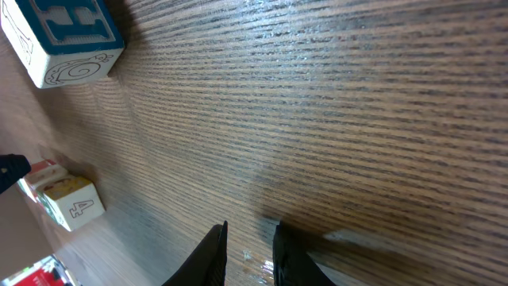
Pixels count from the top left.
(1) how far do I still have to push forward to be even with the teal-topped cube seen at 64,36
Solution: about 1.1 inches
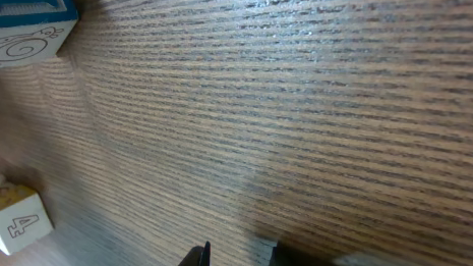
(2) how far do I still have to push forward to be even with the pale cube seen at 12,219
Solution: about 3.6 inches
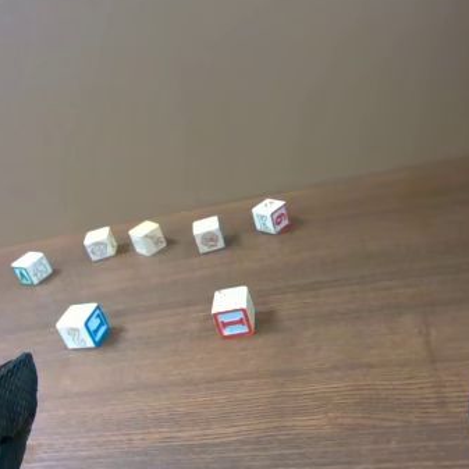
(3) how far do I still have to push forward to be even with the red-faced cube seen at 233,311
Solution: about 9.4 inches
